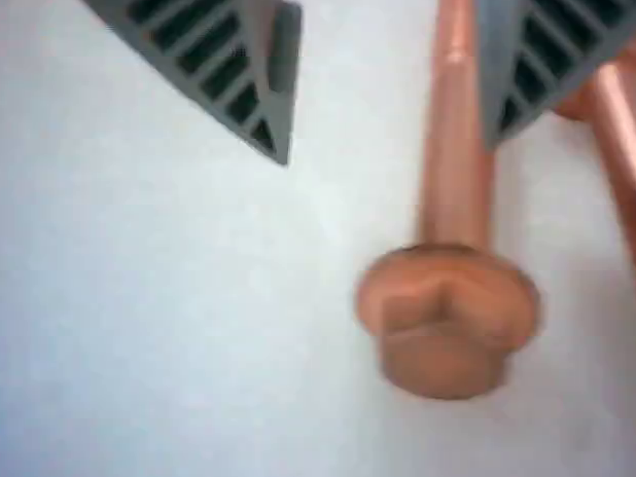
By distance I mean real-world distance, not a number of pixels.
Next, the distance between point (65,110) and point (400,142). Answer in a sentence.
The Euclidean distance from point (65,110) to point (400,142) measures 9.8 centimeters.
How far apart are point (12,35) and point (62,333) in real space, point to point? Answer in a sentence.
As the crow flies, point (12,35) to point (62,333) is 11.5 centimeters.
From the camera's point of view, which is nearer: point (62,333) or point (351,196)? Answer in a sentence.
In the depth comparison of point (62,333) and point (351,196), the closer one is point (351,196).
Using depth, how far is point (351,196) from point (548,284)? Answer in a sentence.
Measured point to point, point (351,196) and point (548,284) are 8.6 centimeters apart.
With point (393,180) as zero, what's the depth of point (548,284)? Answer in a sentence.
Point (548,284) is more remote from the camera than point (393,180) by 2.8 centimeters.
